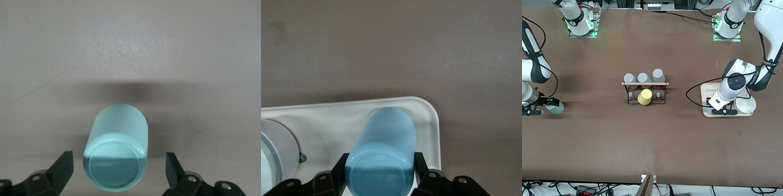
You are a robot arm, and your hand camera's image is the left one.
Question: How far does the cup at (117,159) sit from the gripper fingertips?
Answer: Close to 2.8 cm.

